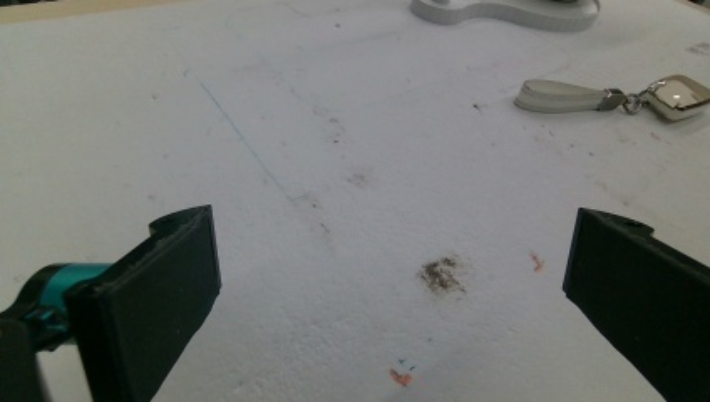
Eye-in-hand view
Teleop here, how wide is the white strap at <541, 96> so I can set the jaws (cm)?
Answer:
2.1 centimetres.
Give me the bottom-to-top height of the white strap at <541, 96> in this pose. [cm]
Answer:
1.7 centimetres.
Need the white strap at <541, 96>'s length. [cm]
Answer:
9.2 centimetres.
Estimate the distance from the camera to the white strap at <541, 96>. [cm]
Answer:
28.4 centimetres.
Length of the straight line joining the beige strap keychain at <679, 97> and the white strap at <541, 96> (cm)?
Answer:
12.2 centimetres.
